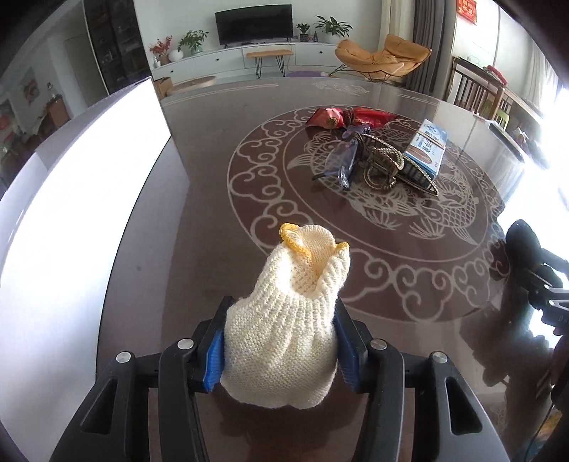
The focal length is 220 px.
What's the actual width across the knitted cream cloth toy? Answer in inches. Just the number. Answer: 1.8
